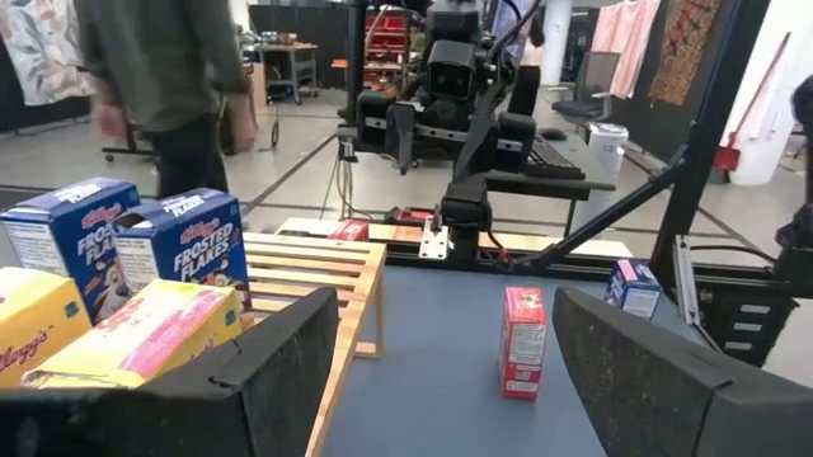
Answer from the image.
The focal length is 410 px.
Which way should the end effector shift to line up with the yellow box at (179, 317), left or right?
left
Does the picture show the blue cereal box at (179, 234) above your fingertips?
yes
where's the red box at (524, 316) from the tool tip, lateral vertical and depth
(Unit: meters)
right by 0.115 m / down by 0.187 m / forward by 0.298 m
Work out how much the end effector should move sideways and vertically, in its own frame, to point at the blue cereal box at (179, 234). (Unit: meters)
left by 0.158 m / down by 0.035 m
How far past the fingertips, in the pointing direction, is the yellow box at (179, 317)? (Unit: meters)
0.050 m
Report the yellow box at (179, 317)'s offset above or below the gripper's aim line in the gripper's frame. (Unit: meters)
down by 0.036 m
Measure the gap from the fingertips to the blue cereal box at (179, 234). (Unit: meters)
0.219 m
